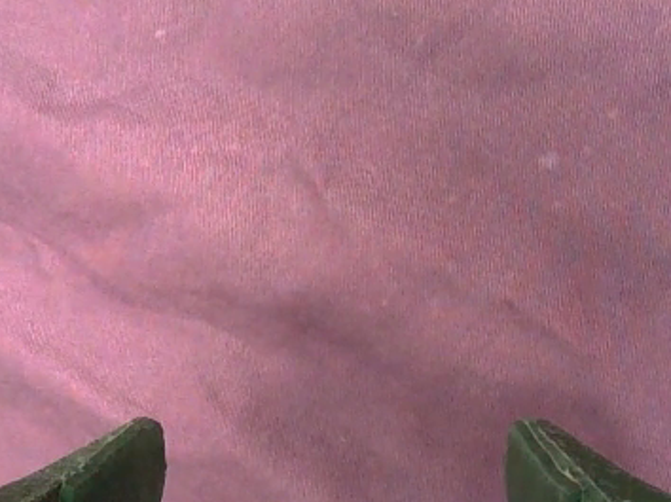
Operator: How far are the fingers' ends from the large purple cloth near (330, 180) in cm? Number only.
Robot: 6.2
